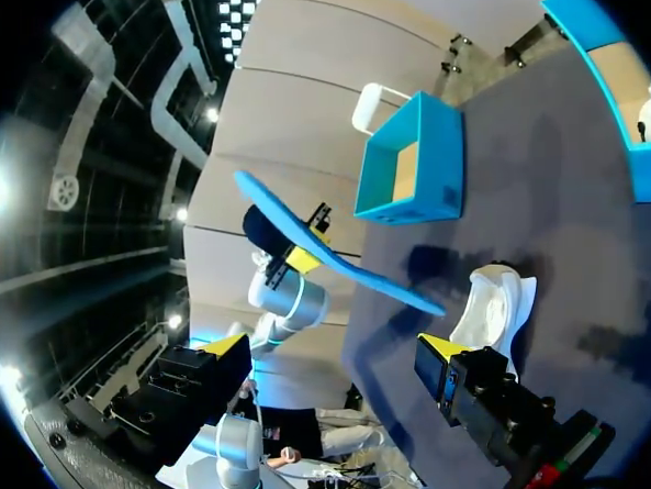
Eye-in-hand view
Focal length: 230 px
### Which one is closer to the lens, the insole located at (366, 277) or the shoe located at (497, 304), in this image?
The insole is closest.

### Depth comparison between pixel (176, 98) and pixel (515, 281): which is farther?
Pixel (176, 98) is farther.

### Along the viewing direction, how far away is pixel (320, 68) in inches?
Estimated at 61.4 inches.

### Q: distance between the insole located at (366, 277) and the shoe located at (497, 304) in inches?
Around 10.8 inches.

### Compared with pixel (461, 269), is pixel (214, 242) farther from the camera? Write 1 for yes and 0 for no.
1

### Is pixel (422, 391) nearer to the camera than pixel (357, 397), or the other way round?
That would be pixel (422, 391).

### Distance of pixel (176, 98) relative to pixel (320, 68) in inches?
roughly 173.8 inches

